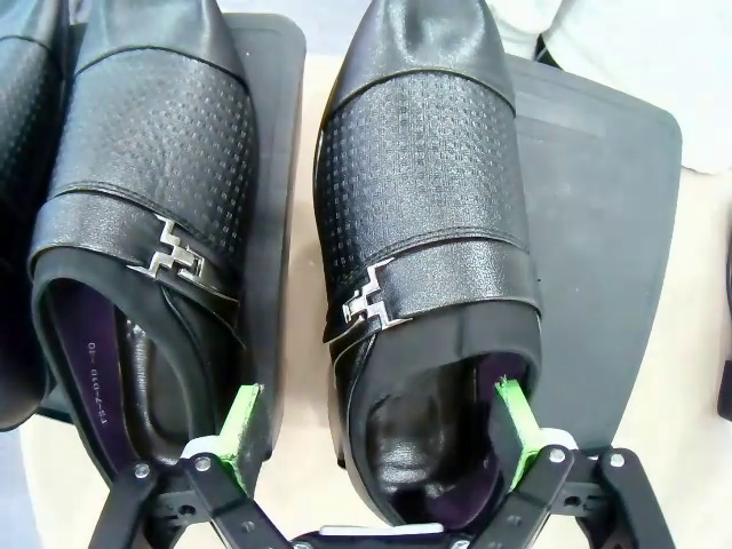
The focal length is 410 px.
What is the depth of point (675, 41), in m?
0.32
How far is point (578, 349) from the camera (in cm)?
23.9
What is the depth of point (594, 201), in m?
0.22
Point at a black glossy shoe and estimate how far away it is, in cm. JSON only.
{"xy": [420, 212], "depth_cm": 14.0}
